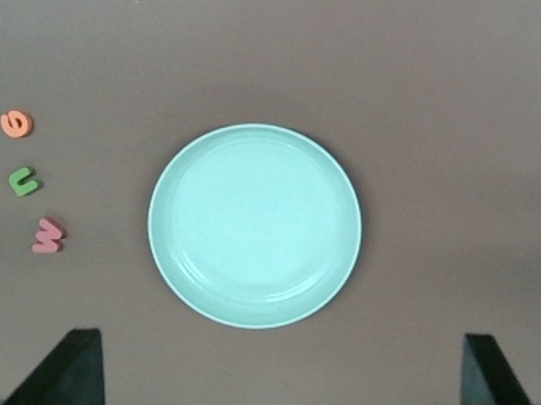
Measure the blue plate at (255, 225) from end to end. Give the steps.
Real span ≈ 19.9 cm
Edge pixels: (149, 227), (361, 227)
Span in pixels = 361 - 149 = 212 px
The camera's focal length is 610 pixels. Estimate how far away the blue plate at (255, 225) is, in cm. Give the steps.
Depth = focal length · real span / span in pixels = 610 · 19.9 / 212 = 57.3 cm
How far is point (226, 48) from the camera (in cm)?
56.9
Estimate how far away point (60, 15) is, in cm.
56.7
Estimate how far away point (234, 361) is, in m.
0.617
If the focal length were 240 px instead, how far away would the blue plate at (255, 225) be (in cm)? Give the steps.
Depth = focal length · real span / span in pixels = 240 · 19.9 / 212 = 22.5 cm
